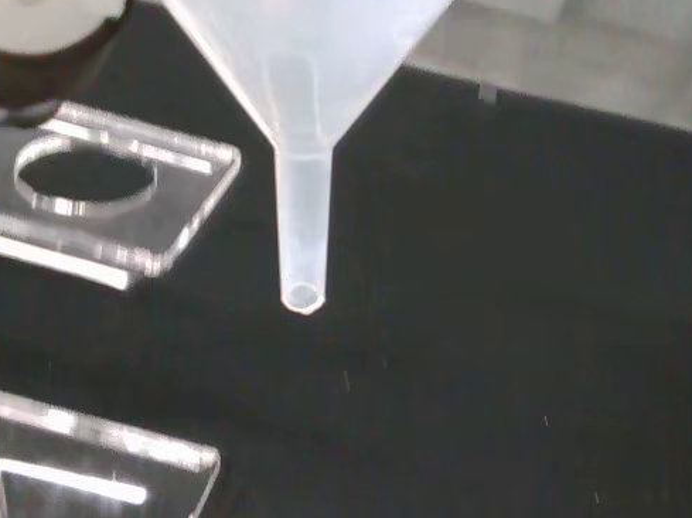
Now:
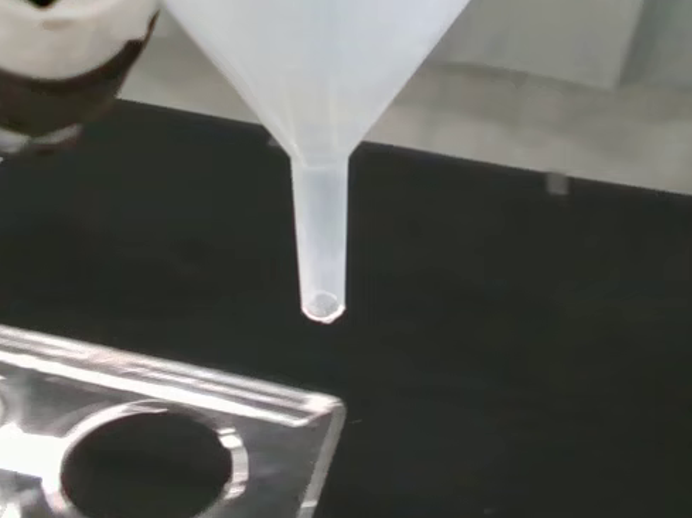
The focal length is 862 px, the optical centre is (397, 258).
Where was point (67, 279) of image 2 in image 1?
hidden
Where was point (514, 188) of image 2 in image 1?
[455, 103]
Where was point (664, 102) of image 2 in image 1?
[602, 39]
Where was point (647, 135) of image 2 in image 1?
[584, 69]
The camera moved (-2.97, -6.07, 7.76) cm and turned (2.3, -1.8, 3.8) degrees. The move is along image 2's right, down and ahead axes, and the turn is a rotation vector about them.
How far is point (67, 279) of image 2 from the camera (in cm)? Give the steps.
Match in image 1: hidden, so can't triangulate
Depth ≈ 59.1 cm
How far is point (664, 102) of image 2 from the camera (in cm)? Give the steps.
Match in image 1: (602, 39)
Lens distortion: small
Corrected for the turn = (602, 39) rotated by (-2.3, 1.8, -3.8) degrees = (615, 60)
Shift in x = 615 − 664 = -49 px
Pixels from centre = 615 − 397 = 218 px
Depth = (focal length × move right − pixels from centre × move ahead) ÷ shift = (862 × (-2.97) − 218 × 7.76) ÷ (-49) = (-2560.14 − 1691.68) ÷ (-49) = -4251.82 ÷ (-49) = 86.8 cm
